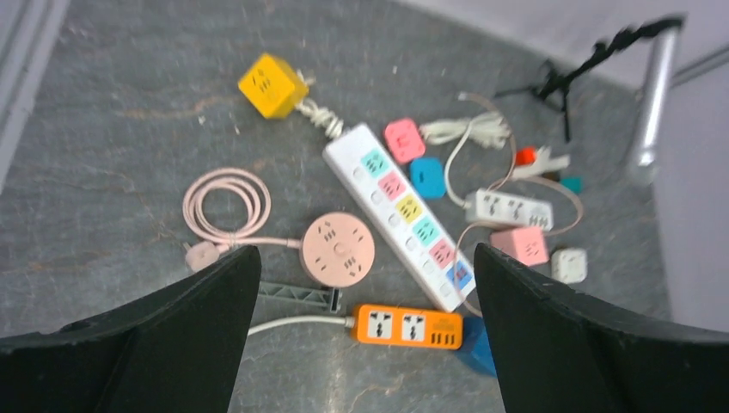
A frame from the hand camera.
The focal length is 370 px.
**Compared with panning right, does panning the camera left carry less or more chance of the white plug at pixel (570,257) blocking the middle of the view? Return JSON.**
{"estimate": "less"}

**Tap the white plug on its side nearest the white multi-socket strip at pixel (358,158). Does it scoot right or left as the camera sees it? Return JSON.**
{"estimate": "right"}

